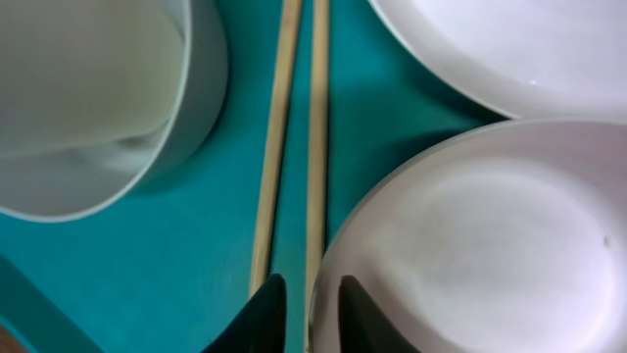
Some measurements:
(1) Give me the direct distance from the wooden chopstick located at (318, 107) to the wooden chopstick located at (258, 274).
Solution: 76 mm.
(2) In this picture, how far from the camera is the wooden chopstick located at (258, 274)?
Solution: 139 mm.
